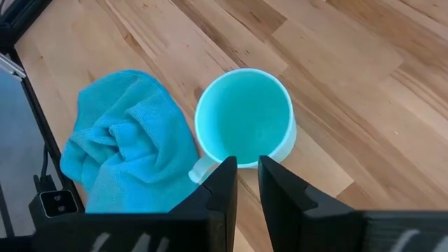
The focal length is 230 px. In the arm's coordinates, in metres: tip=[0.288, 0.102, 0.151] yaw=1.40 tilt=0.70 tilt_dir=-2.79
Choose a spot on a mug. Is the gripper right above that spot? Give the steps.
Mug: at (244, 115)
Where the gripper would land: (293, 174)
Error right in the picture ≈ -0.050 m
Error up in the picture ≈ 0.068 m
Picture right, in the arm's axes = (cos(yaw), sin(yaw)) = (cos(1.40), sin(1.40)) = (0.170, 0.985)
Picture up, in the arm's axes = (-sin(yaw), cos(yaw)) = (-0.985, 0.170)
Move = error right · picture right + error up · picture up = -0.050 · (0.170, 0.985) + 0.068 · (-0.985, 0.170) = (-0.075, -0.038) m
Target = tip + move = (0.288, 0.102) + (-0.075, -0.038) = (0.213, 0.064) m
Length of the move = √((-0.075)² + (-0.038)²) = 0.084 m
Lined up (within 0.02 m)? 0.084 ≥ 0.02, so no
